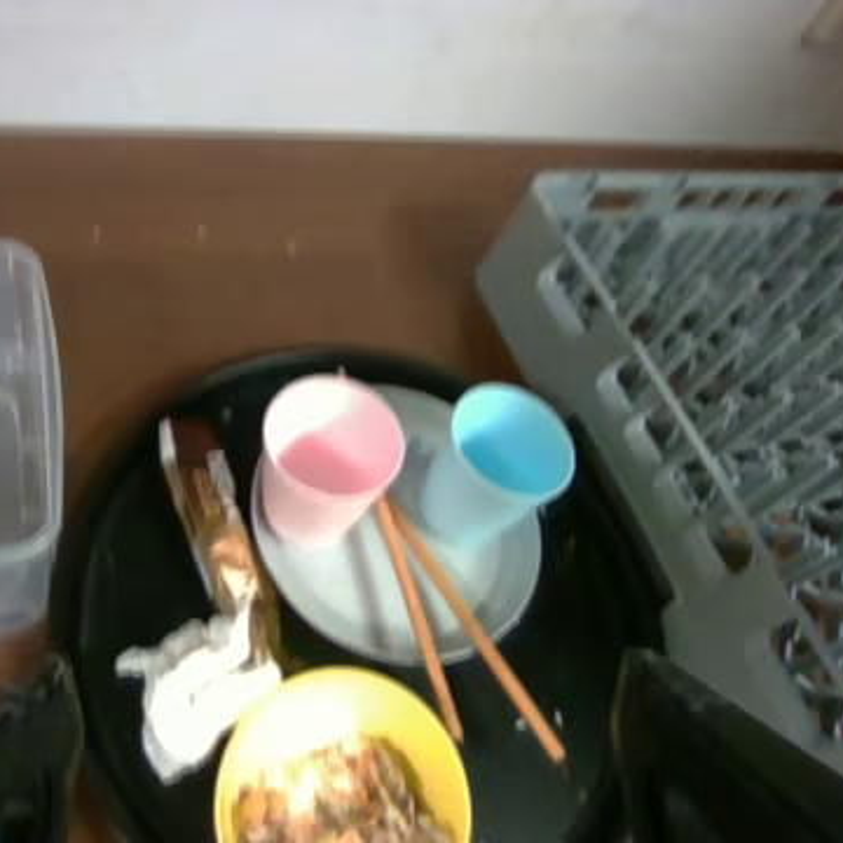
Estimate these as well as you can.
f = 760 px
In a horizontally flipped copy of this photo, which side would the small pink cup at column 333, row 432 be on compared with the blue cup at column 504, row 457, right or left? -> right
If this image were projected onto a thin screen and watched from in front of the screen, would the blue cup at column 504, row 457 appear to the right or left of the small pink cup at column 333, row 432? -> right
